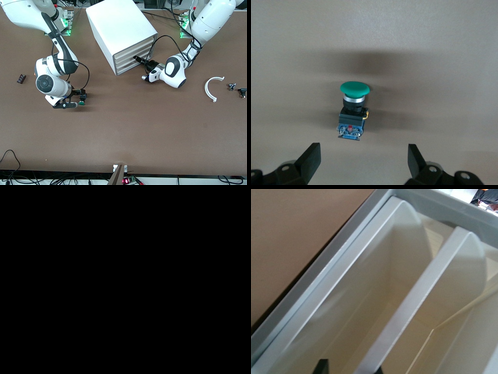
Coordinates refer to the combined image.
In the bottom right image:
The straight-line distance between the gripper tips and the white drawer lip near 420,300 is 8 centimeters.
